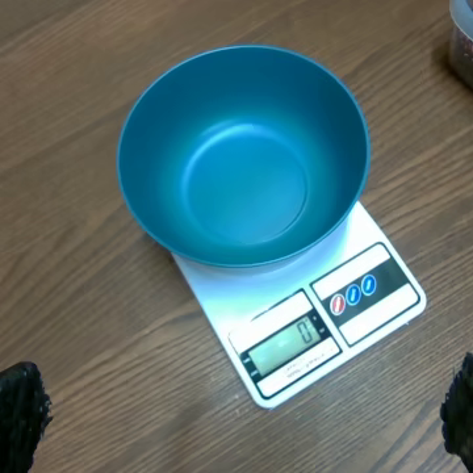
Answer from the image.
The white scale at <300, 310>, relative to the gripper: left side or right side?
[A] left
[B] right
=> B
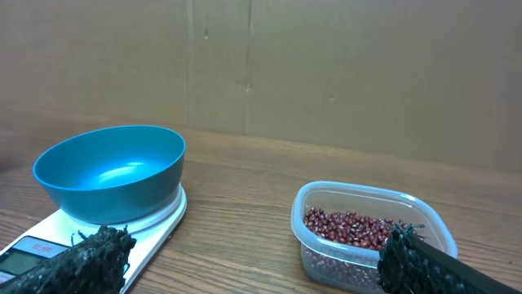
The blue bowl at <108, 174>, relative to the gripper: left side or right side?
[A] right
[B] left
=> B
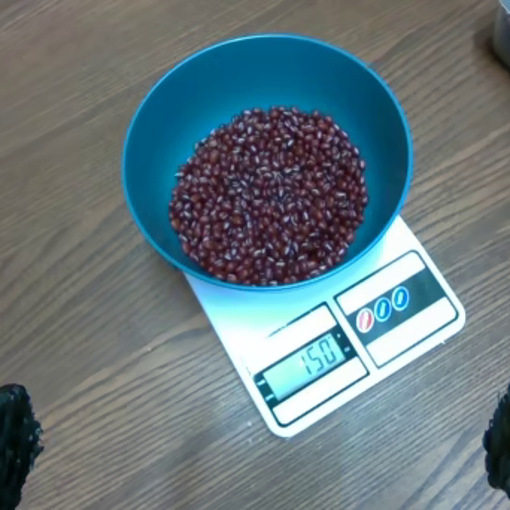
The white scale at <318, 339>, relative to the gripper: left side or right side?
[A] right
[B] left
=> A
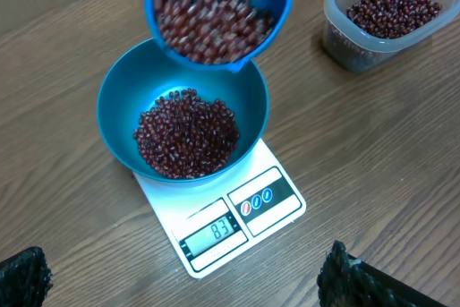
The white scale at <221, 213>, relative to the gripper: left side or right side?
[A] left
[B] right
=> B
